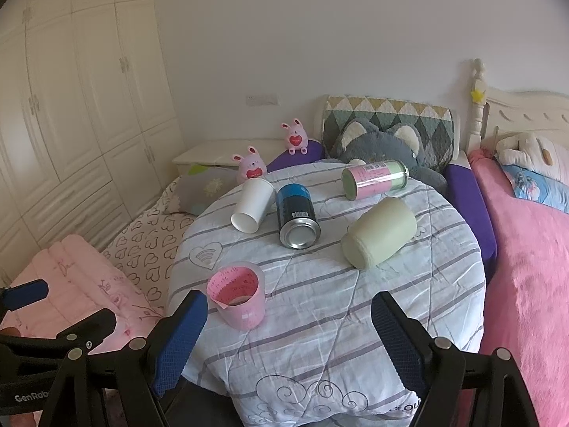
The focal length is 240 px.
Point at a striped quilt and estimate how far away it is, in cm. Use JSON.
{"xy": [315, 364], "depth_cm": 23.9}
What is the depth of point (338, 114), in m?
1.093
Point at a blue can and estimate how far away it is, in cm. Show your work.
Location: (300, 231)
Endpoints: (277, 218), (315, 214)
Size in pixels = sqrt((315 - 277)^2 + (218 - 214)^2) = 38 px
Real size ≈ 5.8 cm
Depth = focal length * real size / size in pixels = 240 * 5.8 / 38 = 36.6 cm
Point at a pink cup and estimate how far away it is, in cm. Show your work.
Location: (236, 288)
Endpoints: (223, 267), (260, 321)
Size in pixels = sqrt((260 - 223)^2 + (321 - 267)^2) = 65 px
Real size ≈ 8.0 cm
Depth = focal length * real size / size in pixels = 240 * 8.0 / 65 = 29.5 cm
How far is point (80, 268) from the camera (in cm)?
73.6
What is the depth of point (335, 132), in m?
1.124
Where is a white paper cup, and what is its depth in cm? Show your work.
Location: (258, 192)
Endpoints: (244, 232), (263, 179)
Size in pixels = sqrt((263 - 244)^2 + (232 - 179)^2) = 56 px
Real size ≈ 10.6 cm
Depth = focal length * real size / size in pixels = 240 * 10.6 / 56 = 45.4 cm
